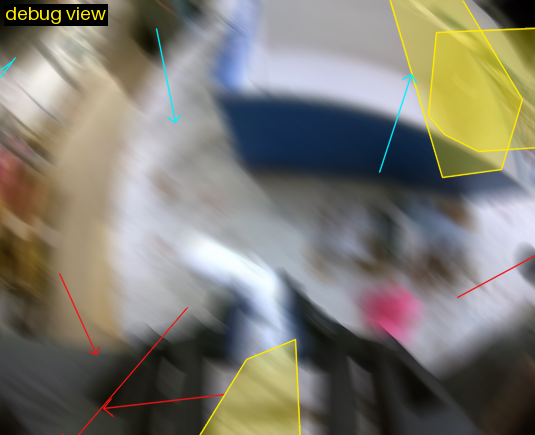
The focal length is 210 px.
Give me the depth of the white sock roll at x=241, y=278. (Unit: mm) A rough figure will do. 109 mm
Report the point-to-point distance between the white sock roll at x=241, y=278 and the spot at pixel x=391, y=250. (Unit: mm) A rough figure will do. 137 mm
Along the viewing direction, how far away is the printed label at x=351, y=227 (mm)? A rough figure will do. 193 mm
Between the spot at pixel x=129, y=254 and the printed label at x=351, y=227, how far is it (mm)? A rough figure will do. 235 mm
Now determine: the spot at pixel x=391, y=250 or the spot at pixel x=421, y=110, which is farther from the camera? The spot at pixel x=421, y=110
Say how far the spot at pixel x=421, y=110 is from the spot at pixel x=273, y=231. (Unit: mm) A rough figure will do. 294 mm
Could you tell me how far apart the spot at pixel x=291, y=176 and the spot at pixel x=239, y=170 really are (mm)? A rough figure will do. 55 mm
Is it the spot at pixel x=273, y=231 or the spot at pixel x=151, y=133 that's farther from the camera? The spot at pixel x=151, y=133
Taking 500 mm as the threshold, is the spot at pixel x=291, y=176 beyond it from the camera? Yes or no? No
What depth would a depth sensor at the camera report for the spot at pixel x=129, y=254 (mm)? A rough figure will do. 187 mm
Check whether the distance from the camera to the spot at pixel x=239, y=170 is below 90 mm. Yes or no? No
